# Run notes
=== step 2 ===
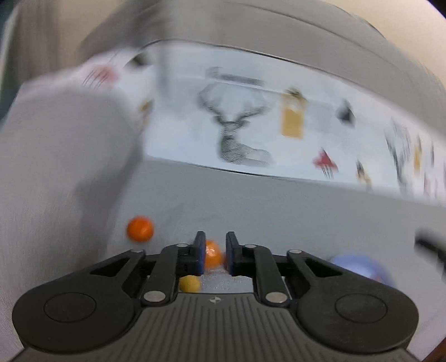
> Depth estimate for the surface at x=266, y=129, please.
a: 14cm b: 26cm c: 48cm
c
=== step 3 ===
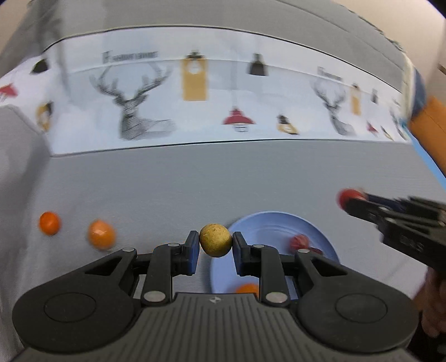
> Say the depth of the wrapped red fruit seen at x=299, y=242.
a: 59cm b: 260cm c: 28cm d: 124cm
c
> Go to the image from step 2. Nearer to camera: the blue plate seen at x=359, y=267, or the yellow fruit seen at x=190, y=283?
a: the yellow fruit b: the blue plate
a
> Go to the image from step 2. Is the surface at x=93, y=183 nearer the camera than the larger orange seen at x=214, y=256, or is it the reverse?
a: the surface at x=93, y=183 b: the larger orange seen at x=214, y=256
a
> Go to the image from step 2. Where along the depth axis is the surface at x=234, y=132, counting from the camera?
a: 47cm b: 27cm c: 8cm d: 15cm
a
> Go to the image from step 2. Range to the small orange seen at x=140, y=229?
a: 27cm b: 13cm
a
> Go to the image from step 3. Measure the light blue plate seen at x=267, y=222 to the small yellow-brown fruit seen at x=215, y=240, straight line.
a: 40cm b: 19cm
b
